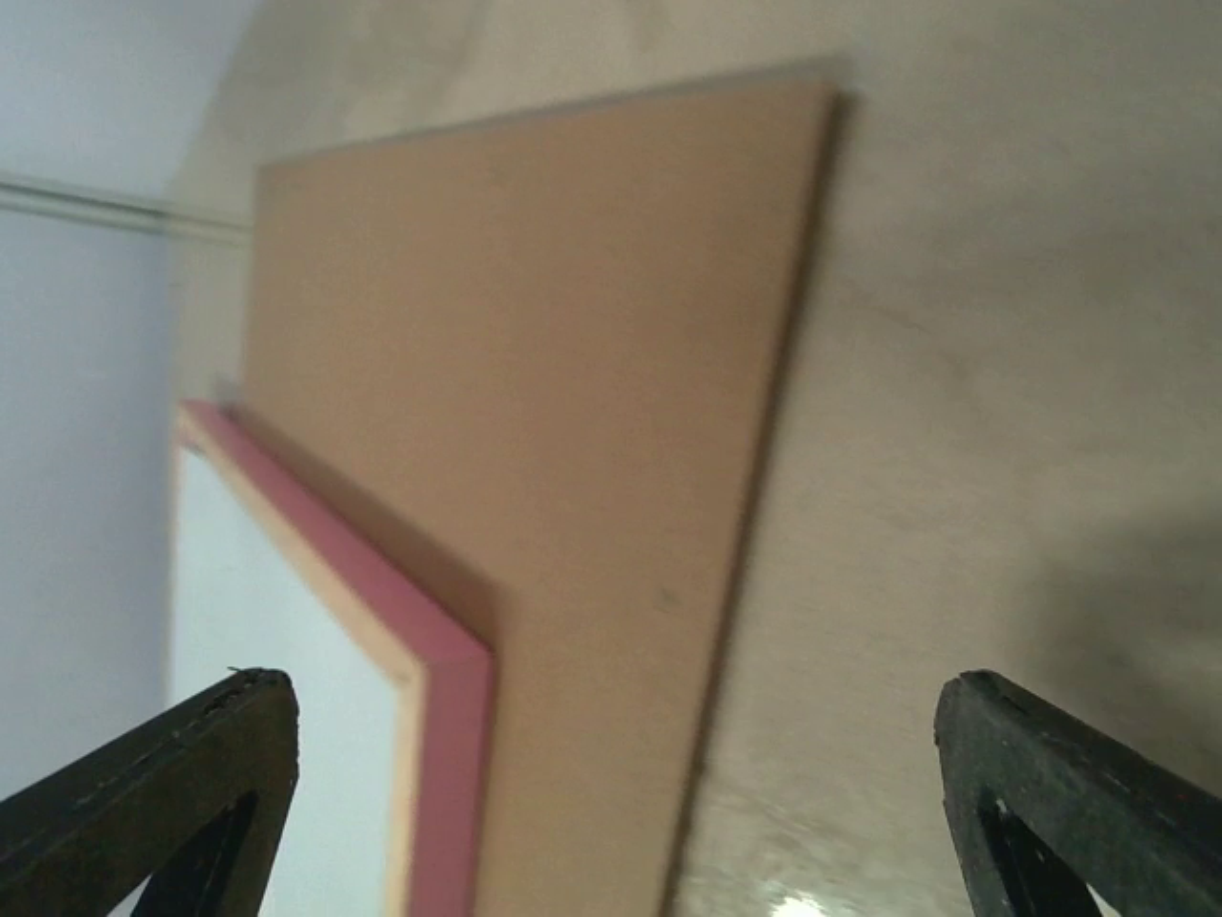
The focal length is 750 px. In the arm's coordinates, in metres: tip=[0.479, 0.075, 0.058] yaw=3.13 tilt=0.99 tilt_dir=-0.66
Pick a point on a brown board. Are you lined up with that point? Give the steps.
Brown board: at (516, 333)
Spot straight below the gripper: (834, 666)
Gap right in the picture ≈ -0.100 m
Gap up in the picture ≈ 0.074 m
Picture right, in the arm's axes = (cos(yaw), sin(yaw)) = (cos(3.13), sin(3.13)) = (-1.000, 0.012)
Picture up, in the arm's axes = (-sin(yaw), cos(yaw)) = (-0.012, -1.000)
Move = gap right × picture right + gap up × picture up = -0.100 × (-1.000, 0.012) + 0.074 × (-0.012, -1.000) = (0.099, -0.075) m
Goal = tip + move = (0.479, 0.075) + (0.099, -0.075) = (0.578, 0.000) m
Distance to move = √(0.099² + (-0.075)²) = 0.124 m
Lined up (within 0.02 m)? 0.124 ≥ 0.02, so no
